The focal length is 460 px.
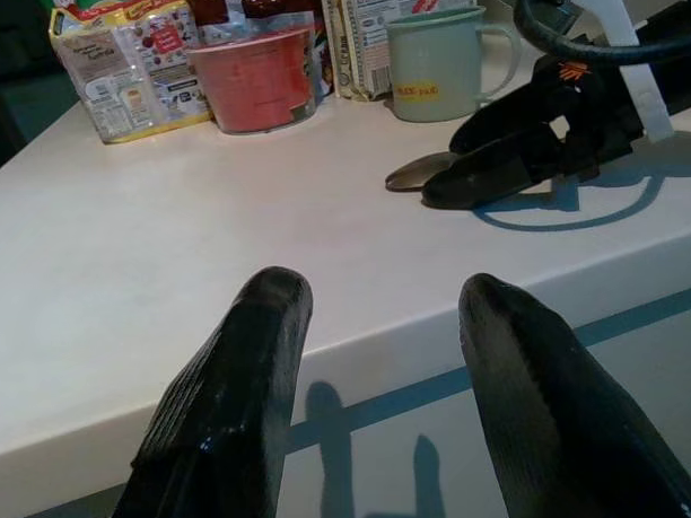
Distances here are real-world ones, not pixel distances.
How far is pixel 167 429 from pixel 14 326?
21.7 cm

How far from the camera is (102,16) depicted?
49.0 cm

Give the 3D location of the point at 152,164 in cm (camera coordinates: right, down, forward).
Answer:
(-18.1, -8.9, 43.0)

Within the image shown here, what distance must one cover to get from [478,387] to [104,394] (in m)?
0.144

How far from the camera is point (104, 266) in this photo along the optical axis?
0.870ft

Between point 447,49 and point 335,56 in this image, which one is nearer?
point 447,49

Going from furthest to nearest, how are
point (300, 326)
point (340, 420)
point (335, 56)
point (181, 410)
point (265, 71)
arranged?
point (335, 56), point (265, 71), point (340, 420), point (300, 326), point (181, 410)

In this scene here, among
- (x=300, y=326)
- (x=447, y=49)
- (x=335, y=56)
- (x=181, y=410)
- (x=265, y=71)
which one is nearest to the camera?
(x=181, y=410)

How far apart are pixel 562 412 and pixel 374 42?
1.530 feet

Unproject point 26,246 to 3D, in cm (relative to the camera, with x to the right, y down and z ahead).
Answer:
(-21.8, -0.8, 31.2)

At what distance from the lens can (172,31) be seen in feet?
1.608

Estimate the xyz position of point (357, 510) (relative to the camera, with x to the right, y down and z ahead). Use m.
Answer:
(0.006, 0.130, 0.238)

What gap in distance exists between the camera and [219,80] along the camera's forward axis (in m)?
0.435

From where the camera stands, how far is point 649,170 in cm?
25.3

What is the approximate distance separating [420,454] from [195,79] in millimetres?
465

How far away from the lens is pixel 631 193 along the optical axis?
23.5cm

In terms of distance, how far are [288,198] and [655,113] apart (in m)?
0.205

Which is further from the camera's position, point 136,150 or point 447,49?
point 136,150

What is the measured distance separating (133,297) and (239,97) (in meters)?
0.273

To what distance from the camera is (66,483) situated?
173 millimetres

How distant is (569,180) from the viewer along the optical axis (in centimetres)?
25.9

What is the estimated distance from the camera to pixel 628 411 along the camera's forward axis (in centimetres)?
6.1

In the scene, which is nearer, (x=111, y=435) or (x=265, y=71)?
(x=111, y=435)
